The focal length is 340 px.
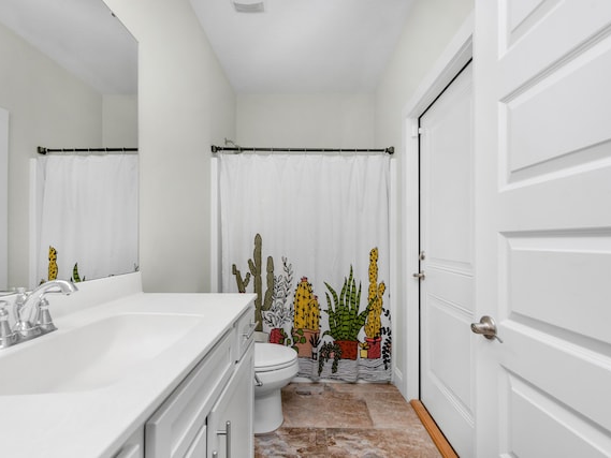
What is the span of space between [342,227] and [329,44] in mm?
1341

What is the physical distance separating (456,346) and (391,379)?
3.13 ft

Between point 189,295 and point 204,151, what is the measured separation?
1.23 m

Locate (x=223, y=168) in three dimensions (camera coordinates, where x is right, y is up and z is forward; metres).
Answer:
(-0.59, 0.43, 2.46)

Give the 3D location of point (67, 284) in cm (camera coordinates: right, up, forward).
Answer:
(-58, -13, 82)

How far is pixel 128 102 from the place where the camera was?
1434mm

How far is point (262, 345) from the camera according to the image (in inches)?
82.8

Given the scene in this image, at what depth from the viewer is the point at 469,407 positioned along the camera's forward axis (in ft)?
5.00

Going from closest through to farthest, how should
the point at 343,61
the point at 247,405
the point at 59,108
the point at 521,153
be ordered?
the point at 521,153
the point at 59,108
the point at 247,405
the point at 343,61

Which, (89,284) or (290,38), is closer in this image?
(89,284)

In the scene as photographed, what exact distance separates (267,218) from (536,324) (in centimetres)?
187

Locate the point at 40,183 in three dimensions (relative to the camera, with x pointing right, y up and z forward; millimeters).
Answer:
(-771, 131, 985)

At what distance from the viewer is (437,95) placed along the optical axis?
6.10ft

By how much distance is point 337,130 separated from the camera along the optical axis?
335 centimetres

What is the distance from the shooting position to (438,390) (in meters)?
1.88

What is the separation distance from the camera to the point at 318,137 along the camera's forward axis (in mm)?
3366

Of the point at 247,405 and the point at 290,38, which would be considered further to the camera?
the point at 290,38

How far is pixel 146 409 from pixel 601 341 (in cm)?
79

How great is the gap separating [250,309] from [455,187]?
1.13 metres

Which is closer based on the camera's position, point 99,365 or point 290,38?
point 99,365

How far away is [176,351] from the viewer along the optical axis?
75cm

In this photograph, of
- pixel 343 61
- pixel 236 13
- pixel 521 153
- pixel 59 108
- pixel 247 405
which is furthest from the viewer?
pixel 343 61

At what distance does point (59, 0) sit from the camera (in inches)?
42.3
